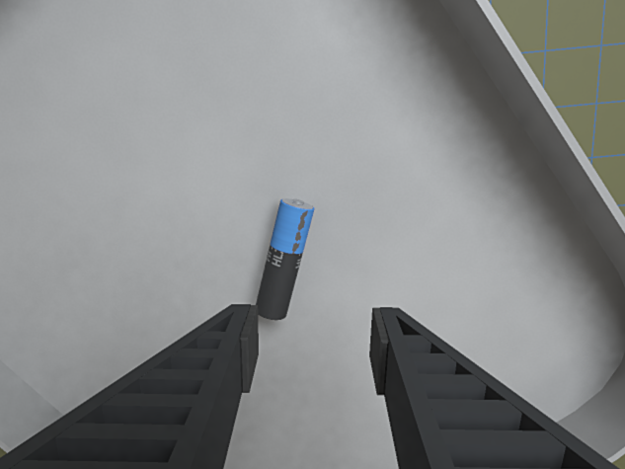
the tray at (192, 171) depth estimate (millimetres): 194
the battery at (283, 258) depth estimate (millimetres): 188
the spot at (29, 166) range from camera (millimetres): 194
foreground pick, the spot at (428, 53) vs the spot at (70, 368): spot at (428, 53)
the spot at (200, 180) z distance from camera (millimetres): 194
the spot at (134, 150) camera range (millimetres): 192
